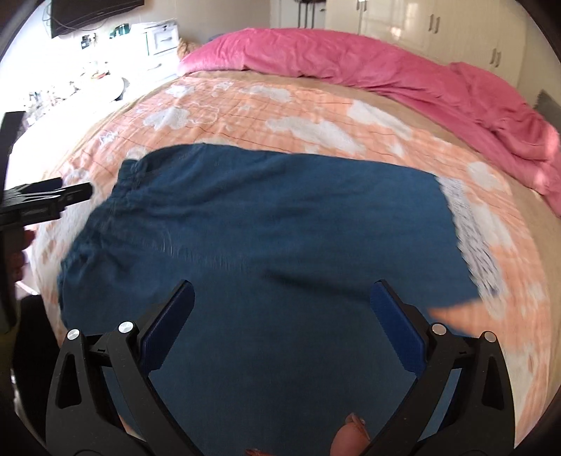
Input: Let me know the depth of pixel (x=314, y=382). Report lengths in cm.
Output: 12.2 cm.
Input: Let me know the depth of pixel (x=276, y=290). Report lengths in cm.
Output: 16.5 cm.
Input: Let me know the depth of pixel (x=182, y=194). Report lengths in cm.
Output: 21.9 cm.
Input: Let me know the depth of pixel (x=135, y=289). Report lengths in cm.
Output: 15.4 cm.
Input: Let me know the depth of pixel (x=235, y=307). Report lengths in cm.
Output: 15.5 cm.
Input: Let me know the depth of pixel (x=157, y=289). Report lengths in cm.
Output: 15.7 cm.
